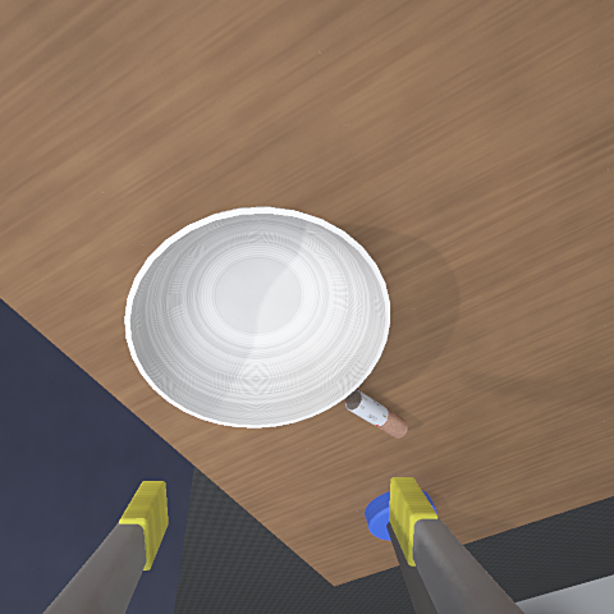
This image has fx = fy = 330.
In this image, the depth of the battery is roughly 31.4 cm.
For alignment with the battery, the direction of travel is right.
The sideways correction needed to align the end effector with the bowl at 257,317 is 1.5 cm to the left.
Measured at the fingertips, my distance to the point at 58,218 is 21.8 cm.
